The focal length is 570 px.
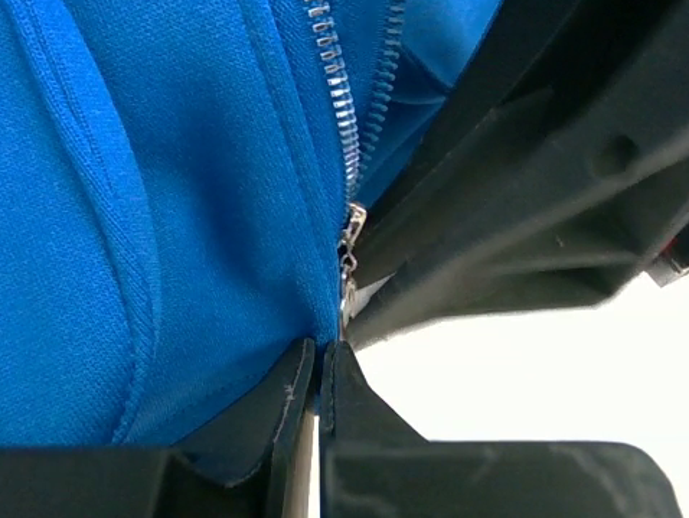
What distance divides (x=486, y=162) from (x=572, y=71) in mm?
27

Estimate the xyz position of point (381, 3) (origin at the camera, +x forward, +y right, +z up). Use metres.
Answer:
(0.137, 0.009, 0.061)

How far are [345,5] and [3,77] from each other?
0.250 ft

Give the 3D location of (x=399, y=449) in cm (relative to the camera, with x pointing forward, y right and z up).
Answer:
(3.4, 0.3, -1.2)

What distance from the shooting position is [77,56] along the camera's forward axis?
113 mm

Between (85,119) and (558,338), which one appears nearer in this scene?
(85,119)

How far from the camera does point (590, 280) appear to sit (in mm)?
158

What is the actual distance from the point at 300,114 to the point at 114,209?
4.5 cm

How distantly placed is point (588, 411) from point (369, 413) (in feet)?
0.885

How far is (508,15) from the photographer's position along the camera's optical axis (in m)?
0.130

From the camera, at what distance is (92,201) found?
117mm

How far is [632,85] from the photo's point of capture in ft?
0.354

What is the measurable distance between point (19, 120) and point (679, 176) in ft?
0.456

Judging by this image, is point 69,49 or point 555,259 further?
point 555,259

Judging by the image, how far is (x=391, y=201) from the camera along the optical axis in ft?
0.493

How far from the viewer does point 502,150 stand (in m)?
0.138

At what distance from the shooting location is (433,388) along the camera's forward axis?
227 mm

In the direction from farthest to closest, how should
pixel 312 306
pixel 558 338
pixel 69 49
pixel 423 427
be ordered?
pixel 558 338 → pixel 423 427 → pixel 312 306 → pixel 69 49

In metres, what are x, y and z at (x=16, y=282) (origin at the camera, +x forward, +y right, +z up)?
(0.114, -0.067, -0.005)

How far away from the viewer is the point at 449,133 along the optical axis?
0.140 m

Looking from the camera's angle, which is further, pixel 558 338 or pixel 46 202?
pixel 558 338

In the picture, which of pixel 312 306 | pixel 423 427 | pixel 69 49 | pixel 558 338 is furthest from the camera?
pixel 558 338

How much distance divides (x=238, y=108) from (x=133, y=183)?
2.8 centimetres
